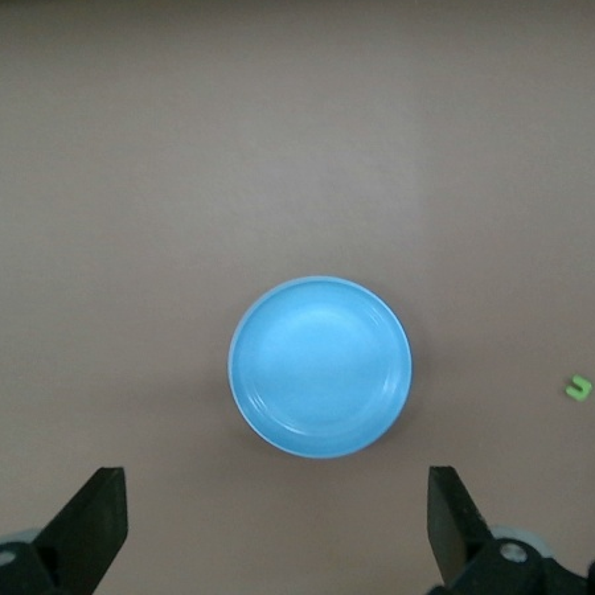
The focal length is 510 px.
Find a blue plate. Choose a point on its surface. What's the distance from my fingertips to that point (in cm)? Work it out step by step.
Where the fingertips would meet: at (278, 477), depth ≈ 16.4 cm
Blue plate: at (320, 366), depth ≈ 57.5 cm
Ahead = object depth - fingertip depth = 57.5 - 16.4 = 41.1 cm
Right of the fingertips ≈ 2.1 cm
Down from the fingertips ≈ 3.1 cm
Distance = √(ahead² + right² + down²) = √(41.1² + 2.1² + 3.1²) = 41.3 cm
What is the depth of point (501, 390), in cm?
58.1
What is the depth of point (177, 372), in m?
0.58
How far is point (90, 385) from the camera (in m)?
0.58
